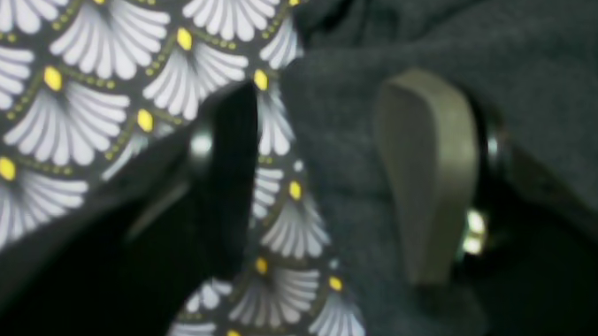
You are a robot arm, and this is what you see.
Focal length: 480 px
From the lens, the T-shirt @ (556, 49) is about 14.8 cm away.
The camera sees the surface at (333, 197) at a depth of 15.0 cm.
From the lens, the surface at (377, 279) is about 15.4 cm away.
Ranking the surface at (218, 36) and the surface at (455, 220) by depth, the farther comes out as the surface at (218, 36).
The distance from the camera to the surface at (563, 47) is 14.9 cm.
The depth at the surface at (385, 266) is 15.2 cm.
The camera's distance to the surface at (88, 177) comes out to 14.7 cm.
